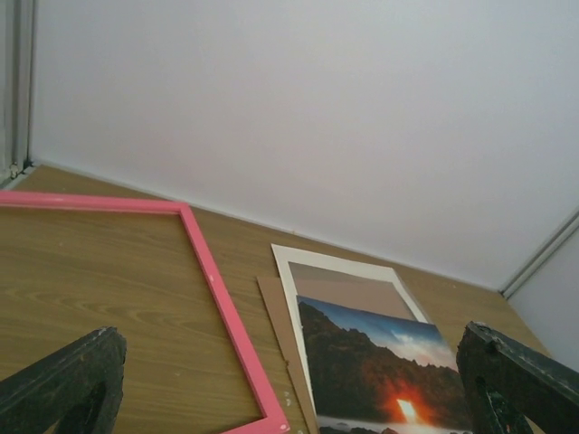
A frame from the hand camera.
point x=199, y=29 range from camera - 54.1cm
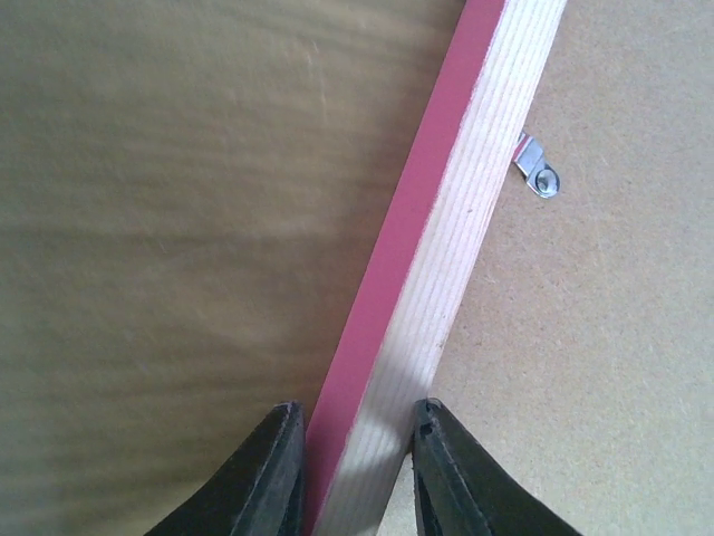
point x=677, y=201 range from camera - 14.2cm
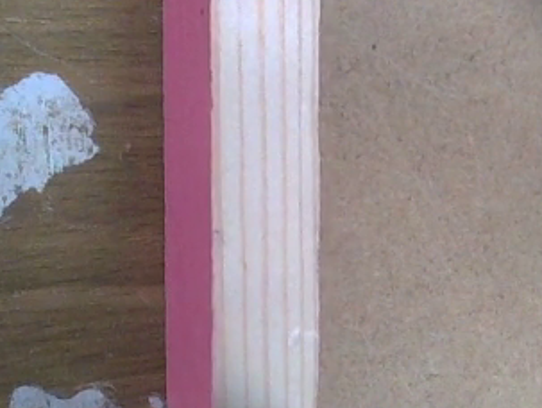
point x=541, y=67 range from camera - 11.5cm
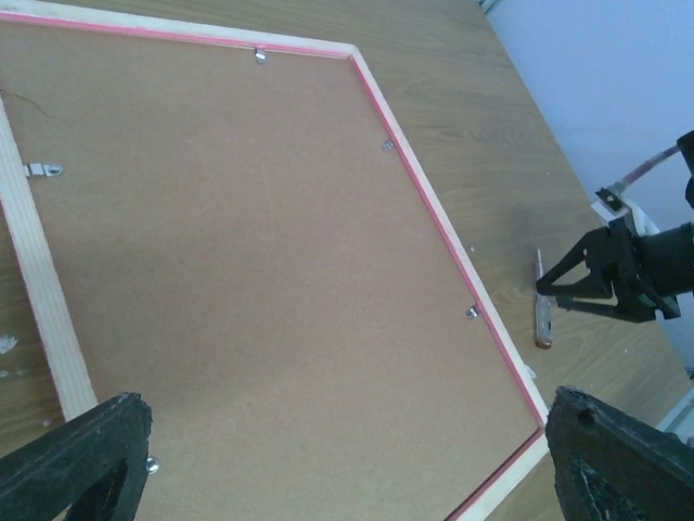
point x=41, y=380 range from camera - 21.3cm
